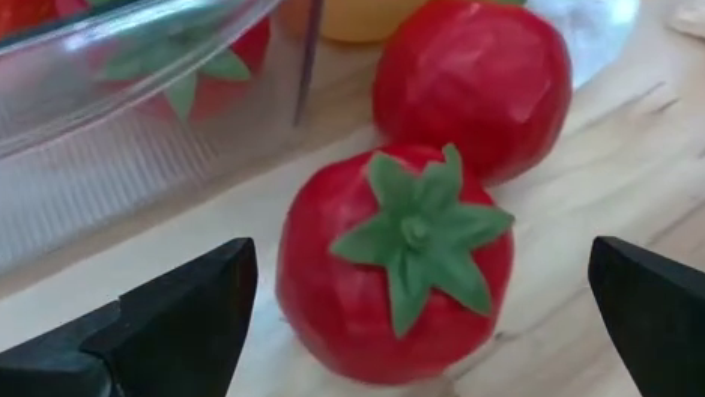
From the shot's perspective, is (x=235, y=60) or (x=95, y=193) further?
(x=95, y=193)

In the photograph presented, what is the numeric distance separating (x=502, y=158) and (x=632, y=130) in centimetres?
9.8

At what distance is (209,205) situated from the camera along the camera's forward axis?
185 mm

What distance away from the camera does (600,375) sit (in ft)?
0.55

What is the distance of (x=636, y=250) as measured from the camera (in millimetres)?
95

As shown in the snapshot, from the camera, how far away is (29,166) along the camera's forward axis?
18.7cm

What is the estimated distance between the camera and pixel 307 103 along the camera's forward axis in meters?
0.20

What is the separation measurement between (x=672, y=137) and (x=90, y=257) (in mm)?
241

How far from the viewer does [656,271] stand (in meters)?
0.08

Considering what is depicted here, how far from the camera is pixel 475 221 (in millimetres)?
121

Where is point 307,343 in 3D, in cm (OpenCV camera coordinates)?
(-1.1, 3.7, 12.8)

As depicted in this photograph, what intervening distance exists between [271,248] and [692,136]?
190 mm

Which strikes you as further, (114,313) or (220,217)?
(220,217)

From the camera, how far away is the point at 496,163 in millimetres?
151

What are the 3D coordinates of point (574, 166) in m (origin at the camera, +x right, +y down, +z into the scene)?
(0.094, -0.014, 0.199)

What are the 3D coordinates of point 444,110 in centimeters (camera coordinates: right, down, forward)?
(2.8, -2.7, 14.4)

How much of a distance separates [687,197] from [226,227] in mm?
188

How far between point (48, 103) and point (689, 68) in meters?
0.26

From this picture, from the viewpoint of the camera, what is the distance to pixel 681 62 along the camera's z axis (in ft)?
0.73

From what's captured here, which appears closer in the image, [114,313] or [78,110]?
[114,313]

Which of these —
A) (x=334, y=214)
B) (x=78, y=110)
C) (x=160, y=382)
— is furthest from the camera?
(x=334, y=214)

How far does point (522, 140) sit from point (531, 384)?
3.34 inches

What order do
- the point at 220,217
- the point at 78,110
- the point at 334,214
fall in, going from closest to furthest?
1. the point at 78,110
2. the point at 334,214
3. the point at 220,217
